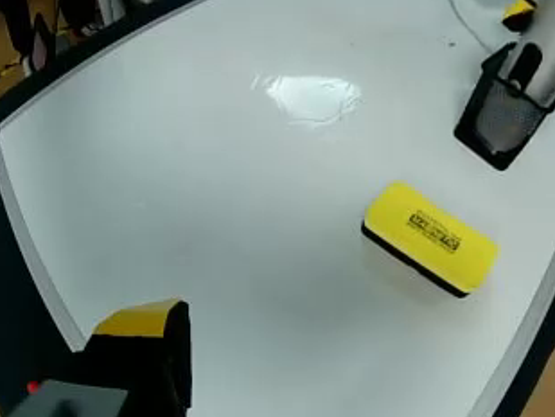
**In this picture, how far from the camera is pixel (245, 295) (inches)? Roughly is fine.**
12 inches

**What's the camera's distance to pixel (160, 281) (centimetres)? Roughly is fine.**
31 centimetres

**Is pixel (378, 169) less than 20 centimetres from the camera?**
nope

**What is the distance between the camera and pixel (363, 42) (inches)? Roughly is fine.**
17 inches

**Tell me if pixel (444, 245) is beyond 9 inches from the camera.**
yep

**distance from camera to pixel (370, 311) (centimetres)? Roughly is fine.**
28 centimetres

